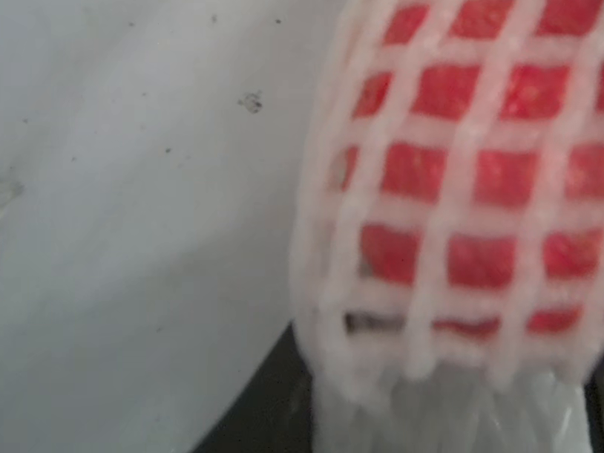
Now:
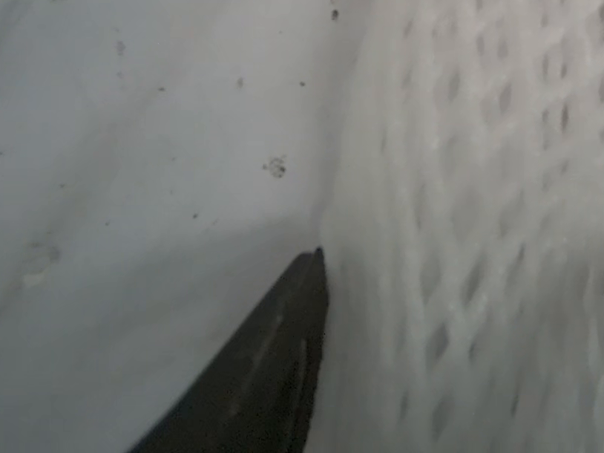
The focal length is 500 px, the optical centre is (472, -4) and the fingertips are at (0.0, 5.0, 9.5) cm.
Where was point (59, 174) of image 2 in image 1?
[22, 109]
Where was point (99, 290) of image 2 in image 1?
[65, 225]
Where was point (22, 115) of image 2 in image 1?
out of view
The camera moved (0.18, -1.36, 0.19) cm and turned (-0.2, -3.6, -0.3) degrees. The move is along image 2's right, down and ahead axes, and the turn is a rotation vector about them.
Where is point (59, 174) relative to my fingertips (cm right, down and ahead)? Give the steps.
Match in image 1: (22, 109)
Lens distortion: small
Corrected for the turn = (22, 109) rotated by (0.2, 3.6, 0.3) degrees = (76, 99)
Parallax in y = 99 − 174 = -75 px
Pixels from centre = 99 − (-4) = 103 px
Depth = (focal length × move down − pixels from centre × move ahead) ÷ parallax = (500 × (-1.36) − 103 × 0.19) ÷ (-75) = (-680 − 19.57) ÷ (-75) = -699.57 ÷ (-75) = 9.3 cm
Right of the camera ≈ -7.7 cm
Down from the camera ≈ 3.1 cm
From the fingertips = (right, down, depth) − fingertips = (-7.7, 3.1, 9.3) − (0.0, 5.0, 9.5) = (-7.7, -1.9, -0.2) cm
Would closing now pinch that exact spot? no
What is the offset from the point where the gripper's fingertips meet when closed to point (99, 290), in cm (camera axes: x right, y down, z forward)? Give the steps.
Match in image 1: (65, 225)
Lens distortion: small
Corrected for the turn = (65, 225) rotated by (0.2, 3.6, 0.3) degrees = (114, 210)
Parallax in y = 210 − 290 = -80 px
Pixels from centre = 210 − (-4) = 214 px
Depth = (focal length × move down − pixels from centre × move ahead) ÷ parallax = (500 × (-1.36) − 214 × 0.19) ÷ (-80) = (-680 − 40.66) ÷ (-80) = -720.66 ÷ (-80) = 9.0 cm
Right of the camera ≈ -6.8 cm
Down from the camera ≈ 5.0 cm
From the fingertips = (right, down, depth) − fingertips = (-6.8, 5.0, 9.0) − (0.0, 5.0, 9.5) = (-6.8, 0.0, -0.5) cm
Would closing now pinch that exact spot? no
